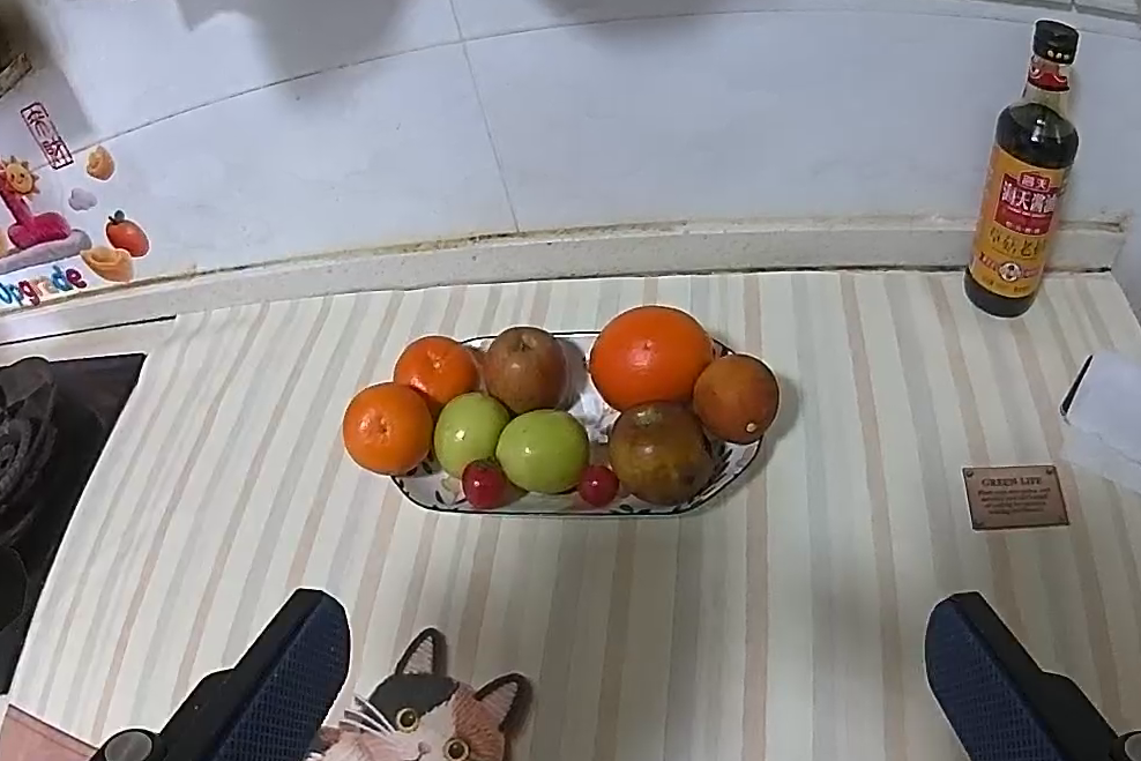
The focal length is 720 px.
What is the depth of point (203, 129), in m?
0.515
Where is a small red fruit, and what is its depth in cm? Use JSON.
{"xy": [597, 487], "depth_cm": 44.8}
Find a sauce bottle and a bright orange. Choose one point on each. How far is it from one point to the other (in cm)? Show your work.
Sauce bottle: pixel (1034, 143), depth ≈ 41.6 cm
Bright orange: pixel (655, 352), depth ≈ 45.6 cm
Offset across the image ≈ 30.0 cm
Depth offset = 45.6 - 41.6 = 4.0 cm
Distance = √(offset across the image² + depth offset²) = √(30.0² + 4.0²) = 30.3 cm
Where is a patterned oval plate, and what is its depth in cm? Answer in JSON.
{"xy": [431, 487], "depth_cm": 48.5}
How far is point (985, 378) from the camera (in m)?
0.499
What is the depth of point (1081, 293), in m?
0.539
